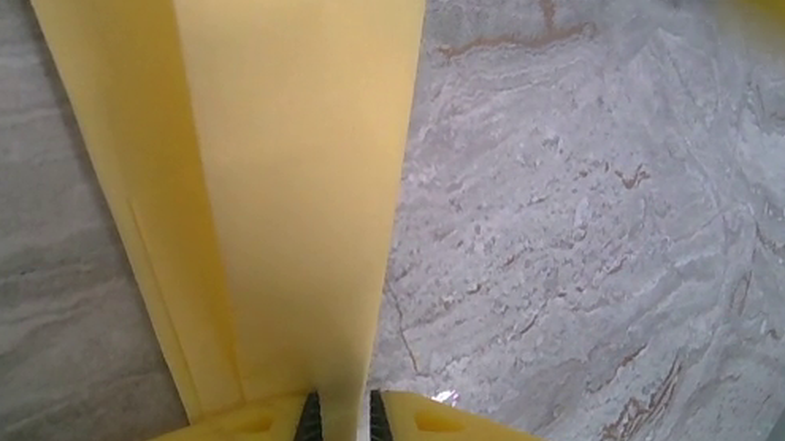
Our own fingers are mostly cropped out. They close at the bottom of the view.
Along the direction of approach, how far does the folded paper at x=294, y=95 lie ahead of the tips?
~0.7 cm
